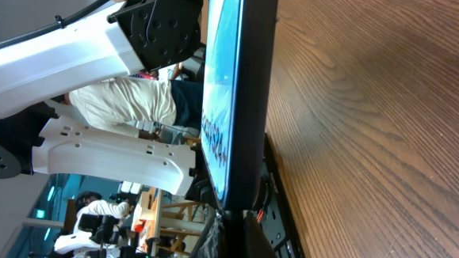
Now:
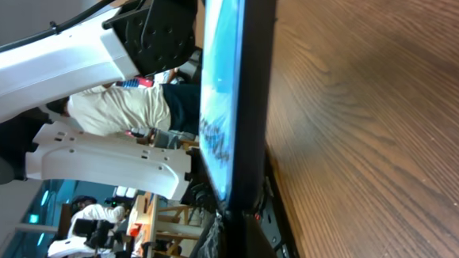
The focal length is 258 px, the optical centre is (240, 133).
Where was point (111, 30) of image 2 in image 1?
[116, 24]
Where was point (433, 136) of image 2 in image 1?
[441, 132]
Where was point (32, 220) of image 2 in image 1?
[39, 215]
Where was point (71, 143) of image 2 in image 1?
[77, 138]
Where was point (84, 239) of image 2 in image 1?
[89, 234]
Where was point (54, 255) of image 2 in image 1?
[60, 249]
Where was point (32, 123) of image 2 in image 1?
[38, 118]
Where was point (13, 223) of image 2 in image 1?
[20, 218]
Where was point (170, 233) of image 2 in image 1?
[174, 230]
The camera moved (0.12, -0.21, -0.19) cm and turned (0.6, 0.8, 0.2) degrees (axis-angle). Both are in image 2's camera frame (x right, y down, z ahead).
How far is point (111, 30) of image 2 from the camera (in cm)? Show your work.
Match in image 1: (116, 24)
Lens distortion: small
With the camera's turn undone = (116, 24) rotated by (-0.6, -0.8, -0.2) degrees = (112, 27)
Shift in y = 27 - 30 = -3 px, too small to triangulate
Depth by eye ≈ 22.0 cm
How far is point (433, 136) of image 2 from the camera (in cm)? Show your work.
Match in image 1: (441, 132)
Lens distortion: small
With the camera's turn undone = (441, 132) rotated by (-0.6, -0.8, -0.2) degrees = (435, 134)
Shift in x = 435 - 433 = 2 px, too small to triangulate
Depth by eye ≈ 25.3 cm
